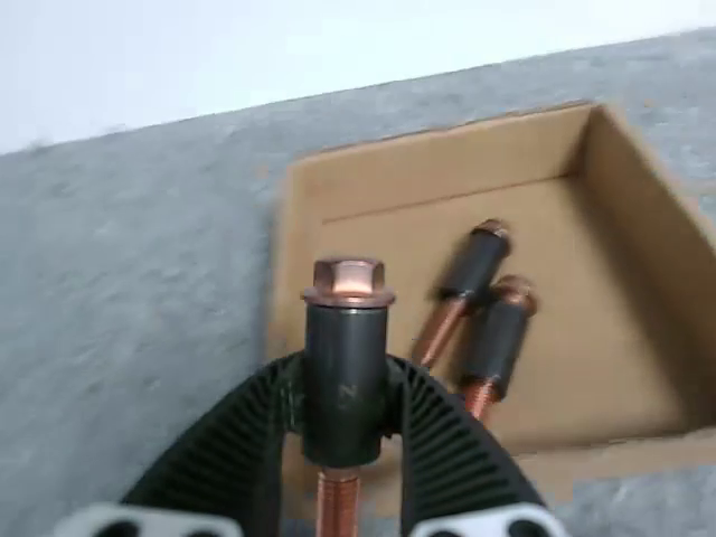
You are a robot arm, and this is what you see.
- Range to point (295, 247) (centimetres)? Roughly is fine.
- It's 21 centimetres away.
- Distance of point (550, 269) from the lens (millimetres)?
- That's 230 millimetres.
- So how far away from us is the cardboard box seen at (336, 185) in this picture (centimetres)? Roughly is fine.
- It's about 25 centimetres away.
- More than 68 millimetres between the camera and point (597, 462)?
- Yes.
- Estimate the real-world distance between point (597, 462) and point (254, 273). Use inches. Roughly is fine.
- Best guess: 7 inches.
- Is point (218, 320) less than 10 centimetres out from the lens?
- No.
